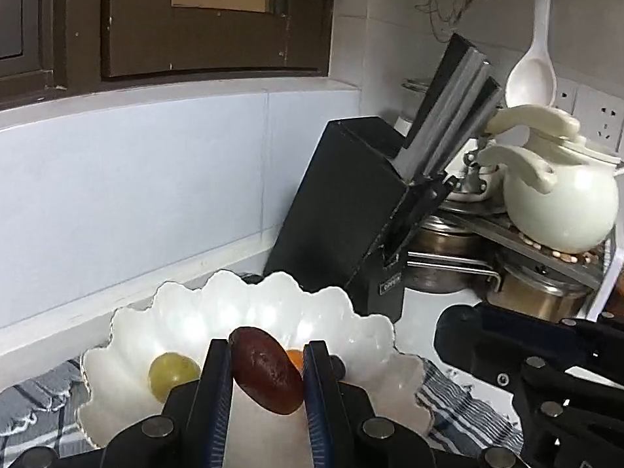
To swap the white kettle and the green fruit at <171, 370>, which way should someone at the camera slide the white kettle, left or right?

Left

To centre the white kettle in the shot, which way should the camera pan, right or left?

Right

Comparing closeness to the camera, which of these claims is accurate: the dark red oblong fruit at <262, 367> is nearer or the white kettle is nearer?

The dark red oblong fruit is nearer

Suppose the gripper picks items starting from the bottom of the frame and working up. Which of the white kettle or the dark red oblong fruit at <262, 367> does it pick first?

The dark red oblong fruit

